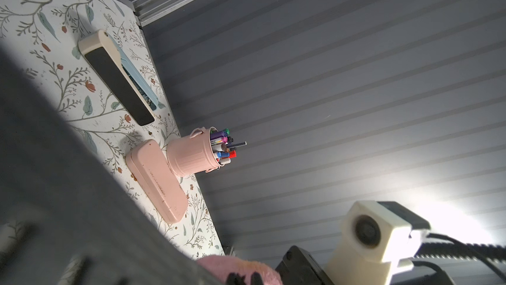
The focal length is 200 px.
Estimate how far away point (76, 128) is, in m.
0.28
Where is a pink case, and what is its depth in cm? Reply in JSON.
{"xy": [145, 160], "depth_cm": 36.2}
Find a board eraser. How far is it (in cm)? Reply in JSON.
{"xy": [110, 63], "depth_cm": 32.3}
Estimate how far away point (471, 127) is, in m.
0.49
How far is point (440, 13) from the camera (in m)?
0.43
